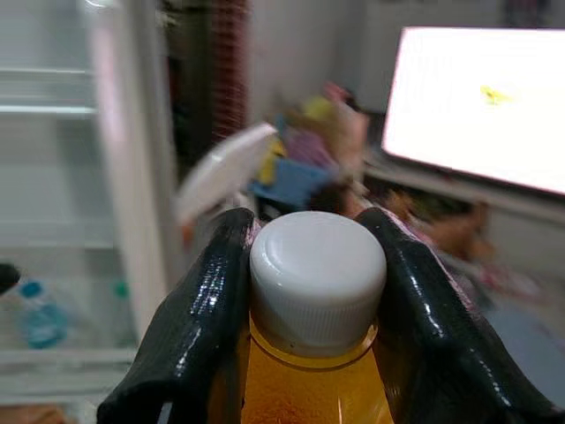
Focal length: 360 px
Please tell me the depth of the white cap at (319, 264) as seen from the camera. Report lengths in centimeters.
Roughly 7.0 centimeters.
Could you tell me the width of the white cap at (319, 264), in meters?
0.026 meters
